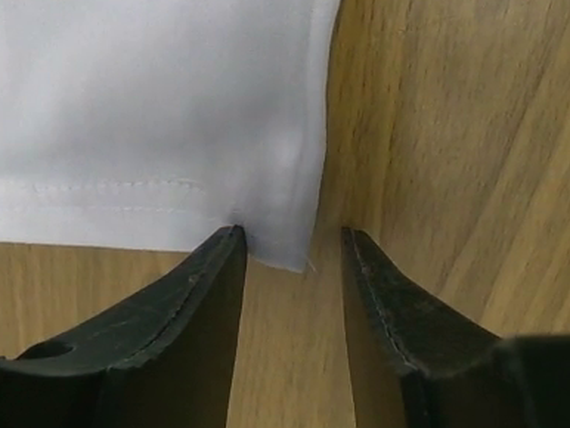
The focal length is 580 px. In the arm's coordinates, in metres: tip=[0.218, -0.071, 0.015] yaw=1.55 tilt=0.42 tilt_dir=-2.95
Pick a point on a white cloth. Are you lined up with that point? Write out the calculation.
White cloth: at (89, 0)
Going straight down, the gripper lands at: (293, 229)
Gap right in the image ≈ -0.044 m
Gap up in the image ≈ 0.059 m
Image right, in the arm's axes = (cos(yaw), sin(yaw)) = (cos(1.55), sin(1.55)) = (0.021, 1.000)
Image up, in the arm's axes = (-sin(yaw), cos(yaw)) = (-1.000, 0.021)
Move = gap right × image right + gap up × image up = -0.044 × (0.021, 1.000) + 0.059 × (-1.000, 0.021) = (-0.060, -0.043) m
Target = tip + move = (0.218, -0.071) + (-0.060, -0.043) = (0.158, -0.114) m
Distance to move = √((-0.060)² + (-0.043)²) = 0.074 m
Lined up (within 0.02 m)? 0.074 ≥ 0.02, so no
